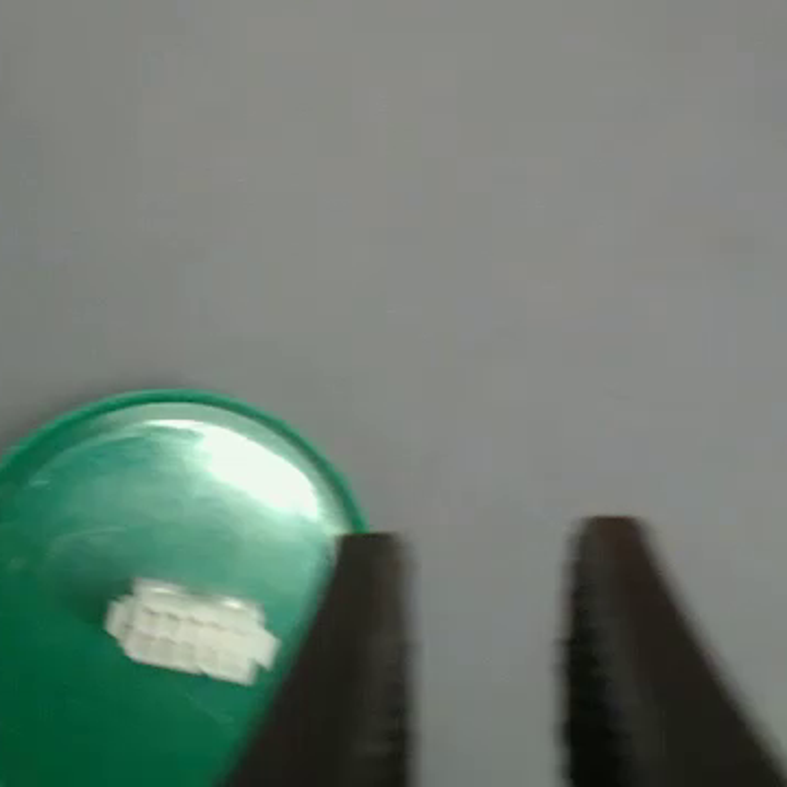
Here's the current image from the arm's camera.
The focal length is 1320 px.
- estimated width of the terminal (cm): 1.4
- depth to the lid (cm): 25.5
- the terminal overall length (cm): 3.3
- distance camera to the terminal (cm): 24.2
